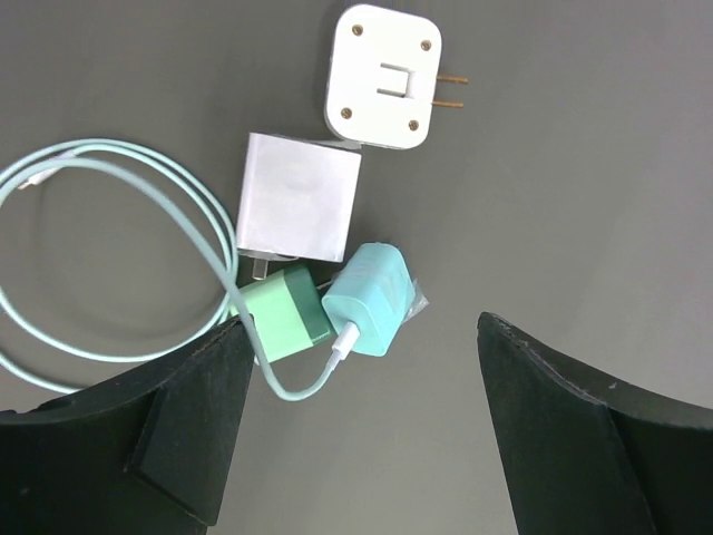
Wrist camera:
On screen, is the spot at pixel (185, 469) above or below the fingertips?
Below
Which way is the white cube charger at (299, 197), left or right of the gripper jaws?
Left
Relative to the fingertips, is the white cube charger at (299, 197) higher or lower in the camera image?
Higher
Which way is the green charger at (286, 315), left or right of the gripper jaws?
Left
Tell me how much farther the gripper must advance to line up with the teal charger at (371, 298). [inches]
1.7 inches
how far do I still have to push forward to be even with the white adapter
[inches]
5.2 inches
